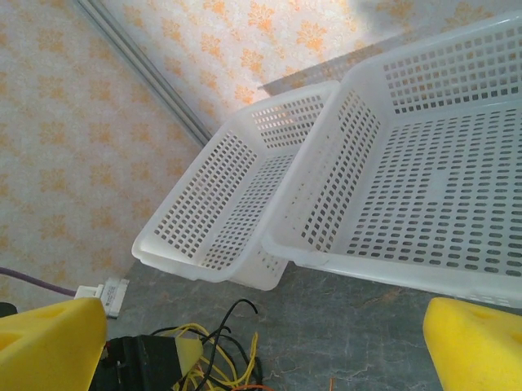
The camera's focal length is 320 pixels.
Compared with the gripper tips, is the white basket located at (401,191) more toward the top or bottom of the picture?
top

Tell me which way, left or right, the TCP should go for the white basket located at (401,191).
right

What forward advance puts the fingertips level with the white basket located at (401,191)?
around 29.6 centimetres

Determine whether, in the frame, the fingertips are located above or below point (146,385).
above

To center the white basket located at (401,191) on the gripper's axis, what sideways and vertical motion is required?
right by 17.4 centimetres; down by 10.3 centimetres

